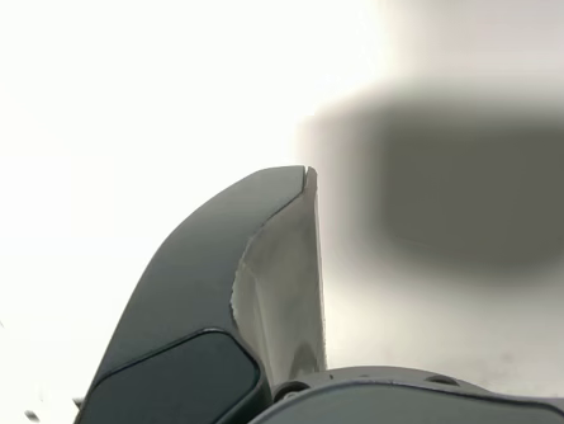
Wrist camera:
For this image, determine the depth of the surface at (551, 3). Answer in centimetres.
That's 16.7 centimetres.
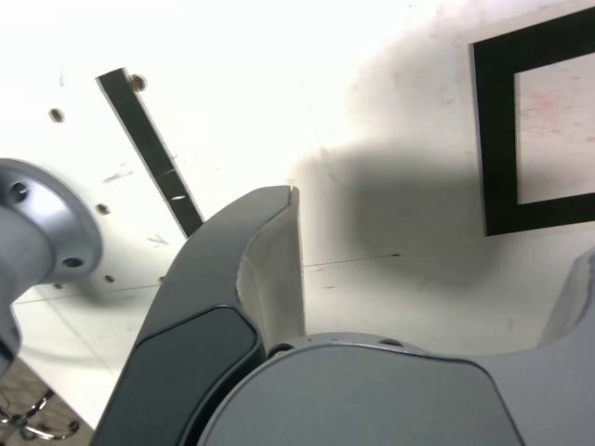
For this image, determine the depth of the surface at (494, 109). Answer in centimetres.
That's 17.3 centimetres.
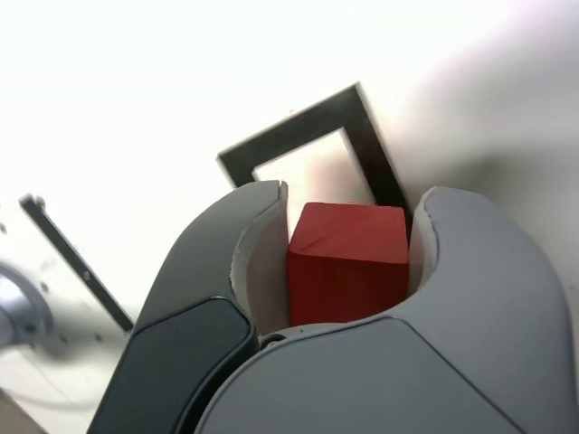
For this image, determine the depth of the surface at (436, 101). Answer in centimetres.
That's 17.9 centimetres.
